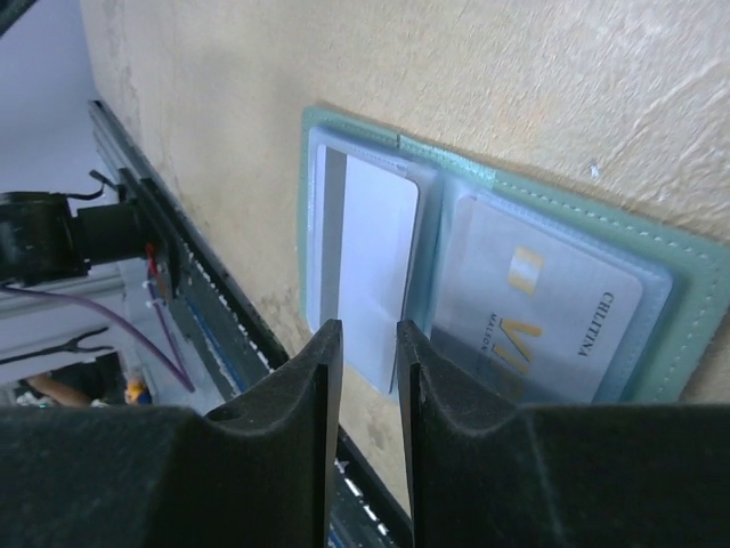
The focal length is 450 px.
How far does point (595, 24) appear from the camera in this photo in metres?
0.10

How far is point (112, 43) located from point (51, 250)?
0.751 ft

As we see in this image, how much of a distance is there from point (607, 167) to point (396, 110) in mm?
74

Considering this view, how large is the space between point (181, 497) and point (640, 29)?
0.11 metres

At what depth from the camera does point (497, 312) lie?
126 millimetres

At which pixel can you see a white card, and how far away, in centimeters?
(372, 267), 16.1 centimeters

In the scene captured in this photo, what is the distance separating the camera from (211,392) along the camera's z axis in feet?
1.47

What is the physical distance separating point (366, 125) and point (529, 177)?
2.77 inches

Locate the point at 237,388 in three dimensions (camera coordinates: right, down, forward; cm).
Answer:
(-11.2, 9.0, 37.0)

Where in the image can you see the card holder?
(696, 308)

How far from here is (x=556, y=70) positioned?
4.10 inches

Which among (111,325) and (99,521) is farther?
(111,325)

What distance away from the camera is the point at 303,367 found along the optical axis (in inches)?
3.91

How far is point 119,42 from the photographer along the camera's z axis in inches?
17.37

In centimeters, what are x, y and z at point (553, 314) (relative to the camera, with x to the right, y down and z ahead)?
(4.6, 0.9, 11.3)

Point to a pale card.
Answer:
[535, 308]

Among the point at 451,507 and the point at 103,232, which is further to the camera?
the point at 103,232

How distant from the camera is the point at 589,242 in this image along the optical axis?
103mm

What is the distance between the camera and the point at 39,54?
586 mm

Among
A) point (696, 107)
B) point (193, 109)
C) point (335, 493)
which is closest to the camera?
point (696, 107)
